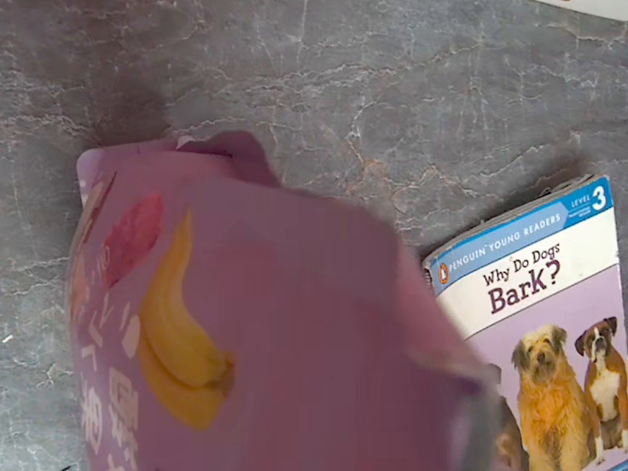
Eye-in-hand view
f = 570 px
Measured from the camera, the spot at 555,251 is 17 in away.
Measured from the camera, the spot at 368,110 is 14 in away.
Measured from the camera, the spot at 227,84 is 12 in away.
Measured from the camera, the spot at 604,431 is 19 in away.
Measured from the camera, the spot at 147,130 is 11 in away.
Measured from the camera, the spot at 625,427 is 20 in away.
